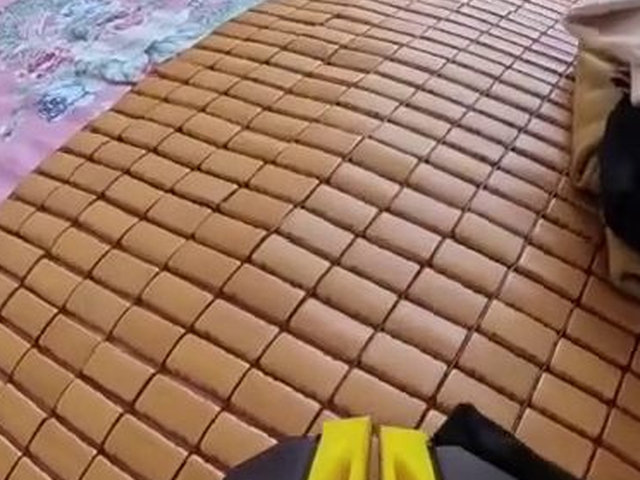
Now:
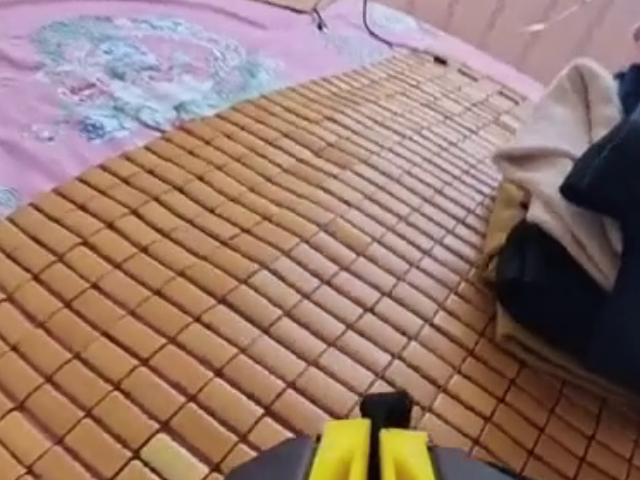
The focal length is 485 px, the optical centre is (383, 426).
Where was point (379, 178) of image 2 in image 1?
[414, 74]
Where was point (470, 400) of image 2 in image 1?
[584, 376]
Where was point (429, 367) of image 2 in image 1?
[521, 336]
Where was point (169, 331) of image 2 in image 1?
[157, 352]
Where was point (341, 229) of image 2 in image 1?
[373, 154]
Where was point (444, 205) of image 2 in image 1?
[508, 95]
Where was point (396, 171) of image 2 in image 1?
[435, 62]
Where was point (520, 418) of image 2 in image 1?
out of view
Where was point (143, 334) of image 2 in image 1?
[125, 362]
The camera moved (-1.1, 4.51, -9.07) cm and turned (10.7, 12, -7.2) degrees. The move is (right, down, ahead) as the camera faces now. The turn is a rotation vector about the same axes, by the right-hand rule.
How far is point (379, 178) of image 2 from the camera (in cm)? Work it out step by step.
Match in image 1: (414, 74)
Lens distortion: too large to triangulate
Depth ≈ 41.3 cm
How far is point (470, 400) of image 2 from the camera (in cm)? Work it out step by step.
Match in image 1: (584, 376)
Lens distortion: too large to triangulate
Depth ≈ 32.0 cm
